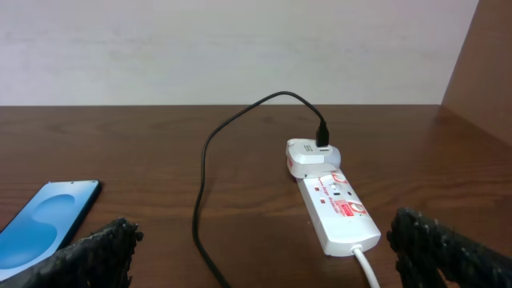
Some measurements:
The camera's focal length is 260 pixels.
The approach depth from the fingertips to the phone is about 5.5 inches.
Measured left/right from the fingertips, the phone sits 9.1 inches left.
